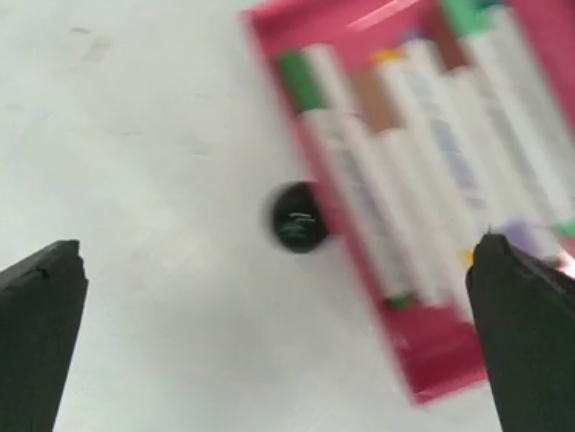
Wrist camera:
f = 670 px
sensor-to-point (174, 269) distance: 38.9 centimetres
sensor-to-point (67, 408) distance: 37.7 centimetres
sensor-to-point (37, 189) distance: 38.8 centimetres
